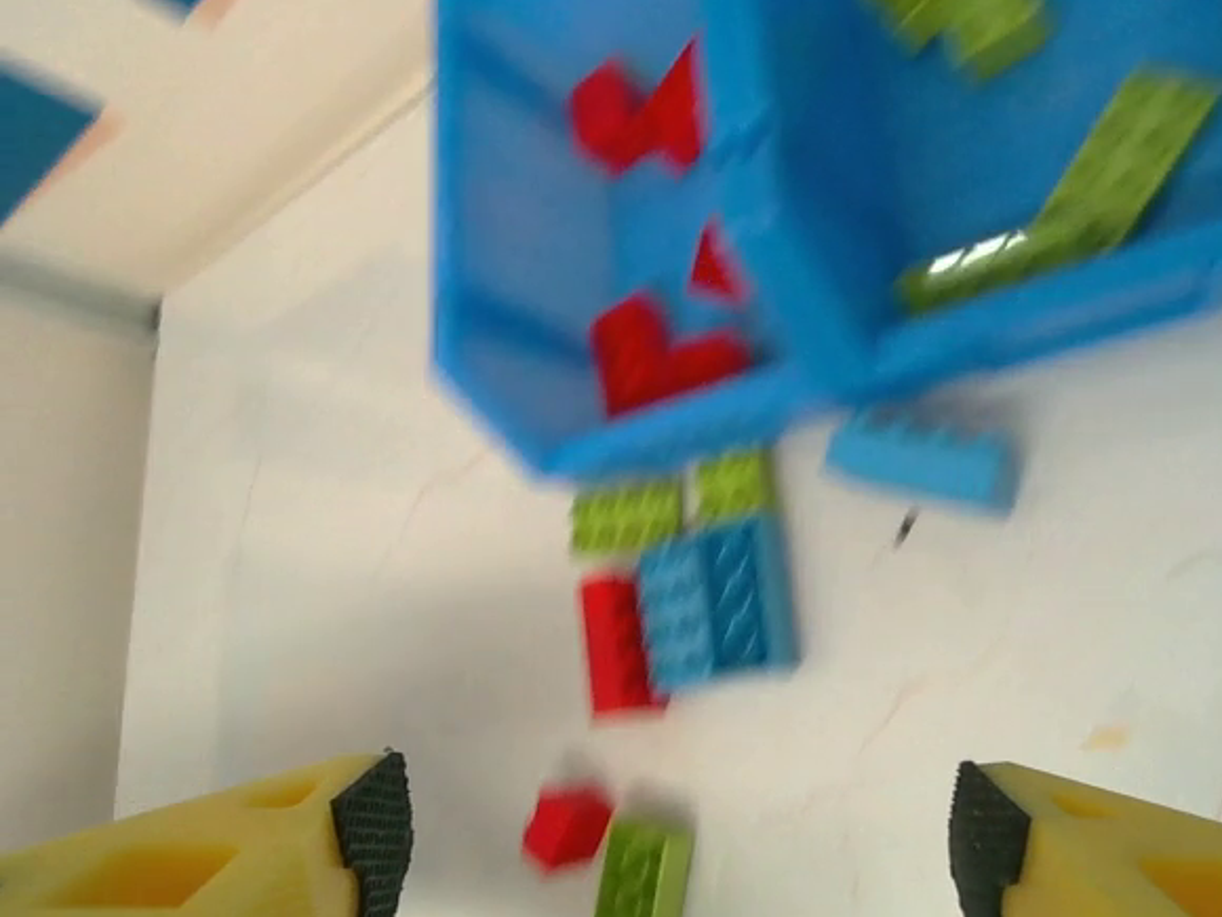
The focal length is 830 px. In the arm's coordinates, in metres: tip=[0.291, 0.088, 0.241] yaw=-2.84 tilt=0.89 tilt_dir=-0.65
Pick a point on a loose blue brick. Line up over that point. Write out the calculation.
Loose blue brick: pixel (925, 458)
Where the gripper would land: (1077, 722)
Gap right in the picture ~ -0.037 m
Gap up in the picture ~ 0.091 m
Picture right, in the arm's axes = (cos(yaw), sin(yaw)) = (cos(-2.84), sin(-2.84)) = (-0.955, -0.297)
Picture up, in the arm's axes = (-sin(yaw), cos(yaw)) = (0.297, -0.955)
Move = gap right * picture right + gap up * picture up = -0.037 * (-0.955, -0.297) + 0.091 * (0.297, -0.955) = (0.062, -0.076) m
Target = tip + move = (0.291, 0.088) + (0.062, -0.076) = (0.353, 0.012) m
Distance to move = sqrt(0.062**2 + (-0.076)**2) = 0.098 m
Lined up before the move (within 0.02 m)? 0.098 >= 0.02, so no
